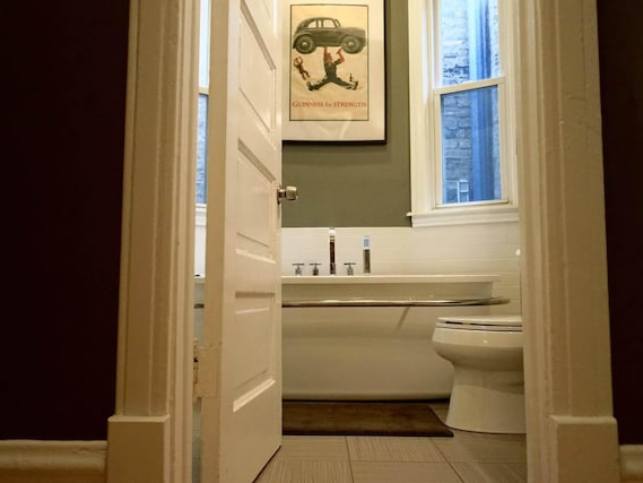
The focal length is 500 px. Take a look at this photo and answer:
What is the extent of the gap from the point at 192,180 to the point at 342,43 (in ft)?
8.33

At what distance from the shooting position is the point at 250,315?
1.42 metres

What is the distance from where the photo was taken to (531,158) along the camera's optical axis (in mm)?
1112

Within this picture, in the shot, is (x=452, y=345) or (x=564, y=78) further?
(x=452, y=345)

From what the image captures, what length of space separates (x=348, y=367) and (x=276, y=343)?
916 mm

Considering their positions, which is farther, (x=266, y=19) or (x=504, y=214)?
(x=504, y=214)

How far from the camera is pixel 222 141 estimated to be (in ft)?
3.90

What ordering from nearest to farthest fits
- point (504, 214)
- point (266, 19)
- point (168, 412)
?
point (168, 412) → point (266, 19) → point (504, 214)

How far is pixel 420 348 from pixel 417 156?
1.29 meters

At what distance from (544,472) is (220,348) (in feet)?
2.44

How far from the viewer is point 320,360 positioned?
2536 mm

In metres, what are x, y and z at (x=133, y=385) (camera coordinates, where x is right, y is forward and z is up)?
(-0.38, 0.99, -0.29)

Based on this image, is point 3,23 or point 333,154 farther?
point 333,154

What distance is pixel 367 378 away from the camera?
2.52 metres

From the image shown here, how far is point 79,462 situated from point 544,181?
113 centimetres

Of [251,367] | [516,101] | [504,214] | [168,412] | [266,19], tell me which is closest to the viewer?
[168,412]

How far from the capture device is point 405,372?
252 cm

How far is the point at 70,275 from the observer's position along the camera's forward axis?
1042 mm

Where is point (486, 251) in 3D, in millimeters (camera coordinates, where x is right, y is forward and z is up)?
(988, 2999, -61)

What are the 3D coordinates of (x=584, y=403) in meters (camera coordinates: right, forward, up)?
(0.54, 1.03, -0.33)

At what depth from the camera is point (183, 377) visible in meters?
1.05

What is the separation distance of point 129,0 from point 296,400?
1.99 meters

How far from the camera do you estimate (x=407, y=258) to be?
316cm
